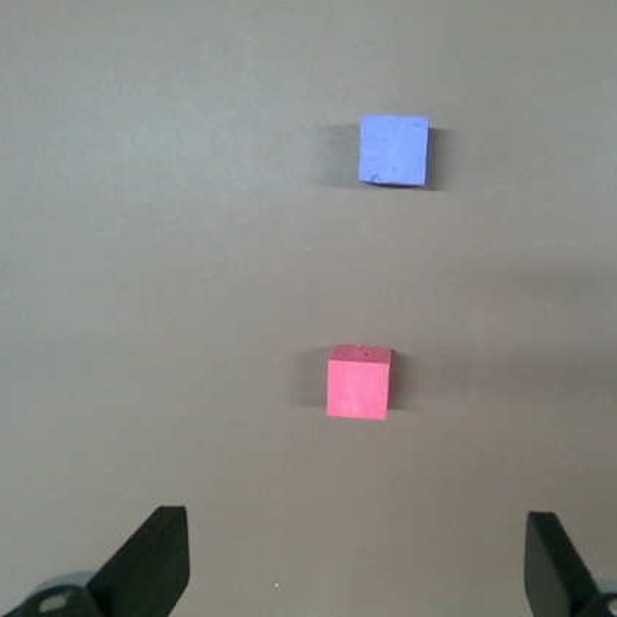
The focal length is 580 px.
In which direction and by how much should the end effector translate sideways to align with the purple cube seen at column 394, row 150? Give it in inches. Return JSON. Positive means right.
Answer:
{"right_in": 0.4}
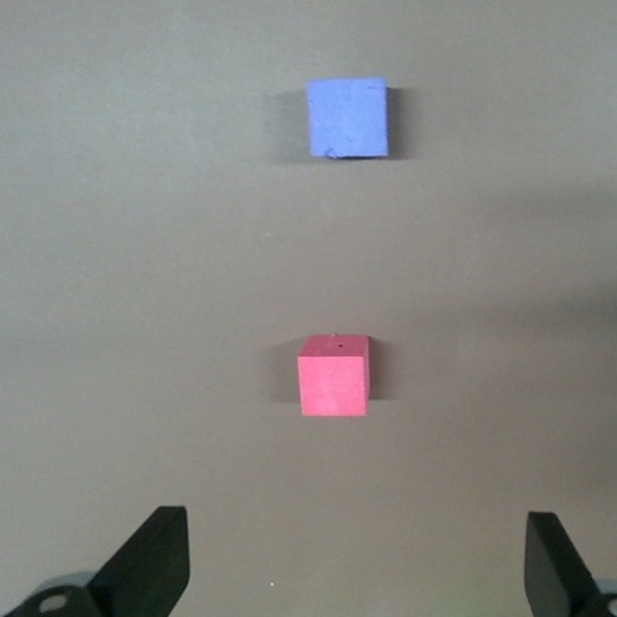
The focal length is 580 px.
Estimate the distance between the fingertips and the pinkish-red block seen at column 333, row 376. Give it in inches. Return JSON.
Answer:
{"result_in": 14.2}
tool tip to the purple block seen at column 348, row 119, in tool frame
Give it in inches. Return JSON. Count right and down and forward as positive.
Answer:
{"right_in": -1.0, "down_in": -7.9, "forward_in": 12.2}
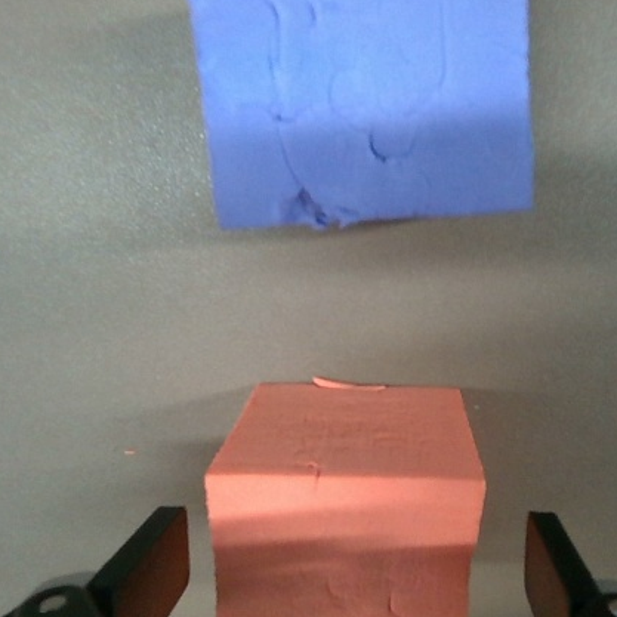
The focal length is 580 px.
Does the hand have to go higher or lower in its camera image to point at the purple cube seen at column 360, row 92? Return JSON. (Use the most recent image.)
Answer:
{"result": "up"}
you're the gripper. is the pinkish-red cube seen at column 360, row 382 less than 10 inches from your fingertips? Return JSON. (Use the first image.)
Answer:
{"result": false}
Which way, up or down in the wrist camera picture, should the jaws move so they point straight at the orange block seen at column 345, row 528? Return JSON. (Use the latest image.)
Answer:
{"result": "up"}
